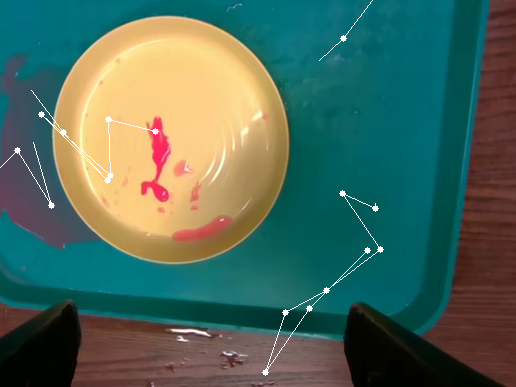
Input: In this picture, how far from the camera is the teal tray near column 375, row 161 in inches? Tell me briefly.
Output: Close to 10.1 inches.
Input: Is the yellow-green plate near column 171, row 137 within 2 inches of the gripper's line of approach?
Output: Yes.
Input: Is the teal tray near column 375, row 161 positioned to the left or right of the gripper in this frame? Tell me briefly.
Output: Right!
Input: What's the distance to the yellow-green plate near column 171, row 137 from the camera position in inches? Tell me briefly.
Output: About 11.1 inches from the camera.
